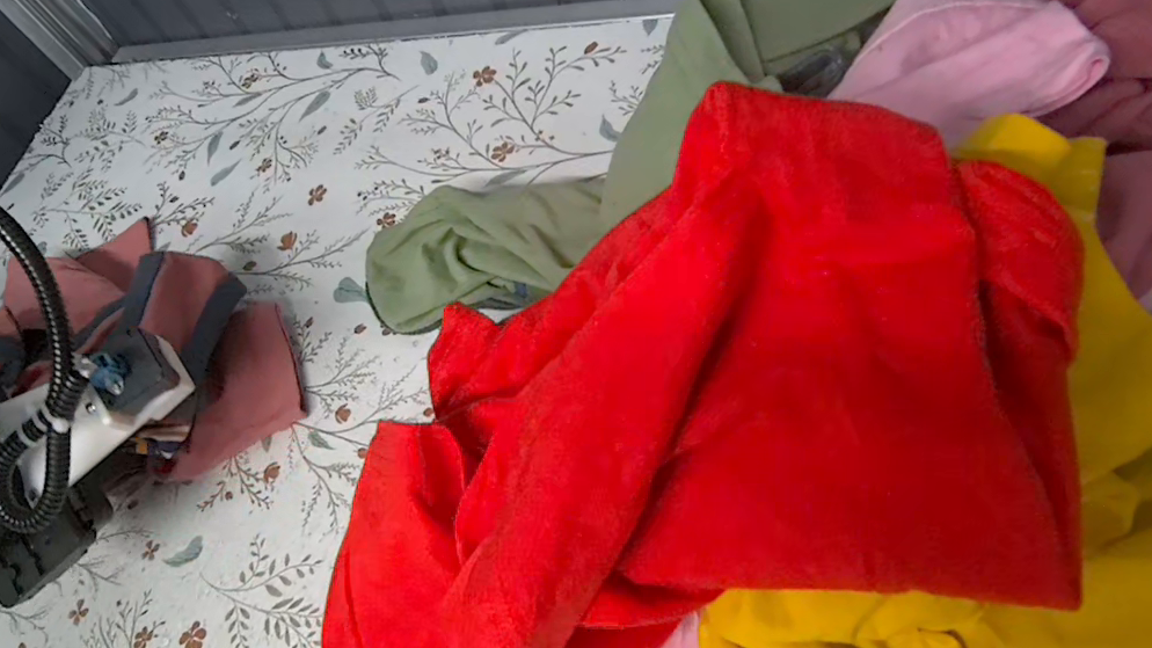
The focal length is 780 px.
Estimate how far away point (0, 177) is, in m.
0.79
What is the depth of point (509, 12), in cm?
62.4
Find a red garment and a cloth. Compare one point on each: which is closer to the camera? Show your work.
Red garment: at (773, 403), depth ~ 22.8 cm
Cloth: at (965, 56), depth ~ 32.4 cm
Comparison: 22.8 < 32.4
Answer: red garment
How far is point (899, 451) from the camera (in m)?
0.21
